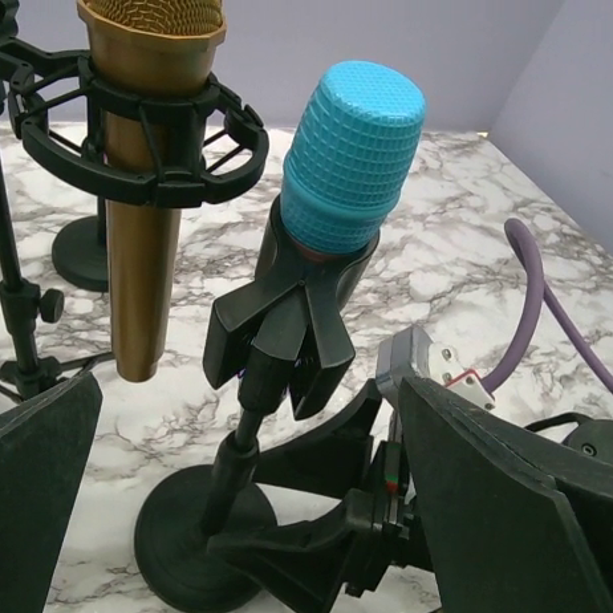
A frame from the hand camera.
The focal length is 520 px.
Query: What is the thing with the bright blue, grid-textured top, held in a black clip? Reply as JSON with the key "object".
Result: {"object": "microphone"}
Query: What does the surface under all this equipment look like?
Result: It is a white surface with grey, marble-like veining.
Query: Along the tool's pointing axis, how far past the tip is the pole at pixel (244, 438) in millimeters?
Result: 50
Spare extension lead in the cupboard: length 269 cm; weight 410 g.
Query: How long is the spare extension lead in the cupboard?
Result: The spare extension lead is 269 cm long.
Query: Estimate how far the pole at pixel (244, 438) sits to the left or right of the gripper tips. (Unit: millimeters) Count left as positive.
Result: 9
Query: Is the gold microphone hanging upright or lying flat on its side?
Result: Upright, held in a mount
